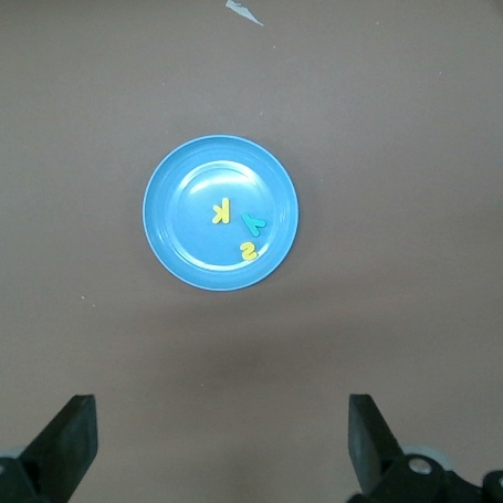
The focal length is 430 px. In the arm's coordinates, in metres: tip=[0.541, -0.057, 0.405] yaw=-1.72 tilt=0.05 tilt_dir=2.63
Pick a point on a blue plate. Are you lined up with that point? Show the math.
Blue plate: pixel (221, 209)
Spot straight below the gripper: (248, 249)
Error right in the picture ≈ -0.034 m
Error up in the picture ≈ 0.053 m
Picture right, in the arm's axes = (cos(yaw), sin(yaw)) = (cos(-1.72), sin(-1.72)) = (-0.149, -0.989)
Picture up, in the arm's axes = (-sin(yaw), cos(yaw)) = (0.989, -0.149)
Move = error right × picture right + error up × picture up = -0.034 × (-0.149, -0.989) + 0.053 × (0.989, -0.149) = (0.057, 0.026) m
New position = tip + move = (0.541, -0.057) + (0.057, 0.026) = (0.598, -0.031) m
Length of the move = √(0.057² + 0.026²) = 0.063 m
Lined up (within 0.02 m)? 0.063 ≥ 0.02, so no
